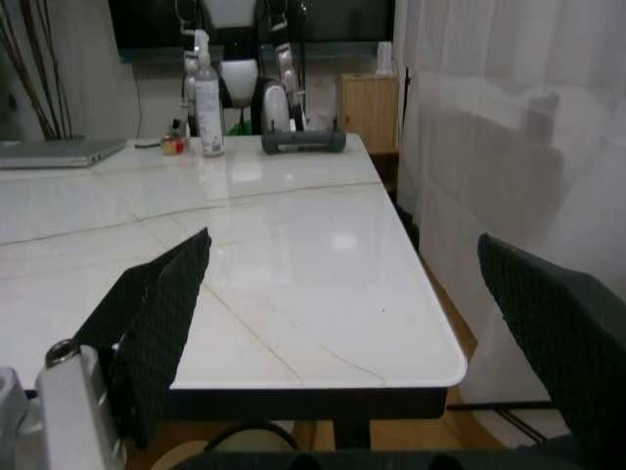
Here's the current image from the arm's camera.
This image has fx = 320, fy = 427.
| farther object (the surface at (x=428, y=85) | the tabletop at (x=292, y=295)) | The surface at (x=428, y=85) |
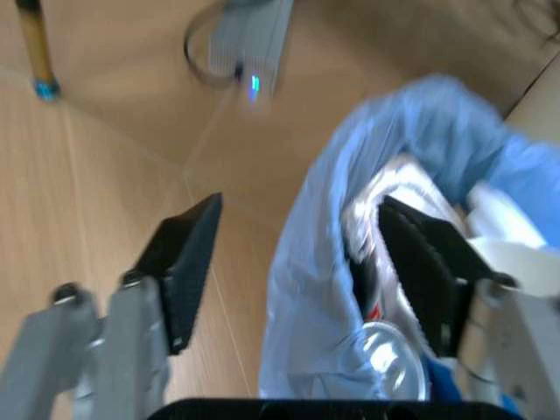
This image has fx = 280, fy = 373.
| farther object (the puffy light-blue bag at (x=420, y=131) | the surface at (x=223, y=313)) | The surface at (x=223, y=313) |
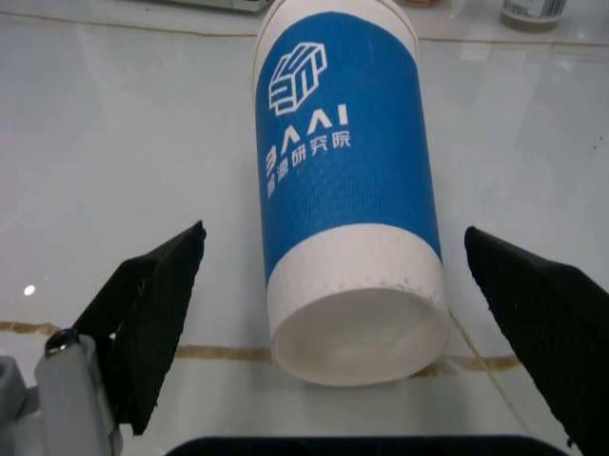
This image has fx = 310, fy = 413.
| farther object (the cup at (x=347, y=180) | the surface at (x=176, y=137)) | The surface at (x=176, y=137) |
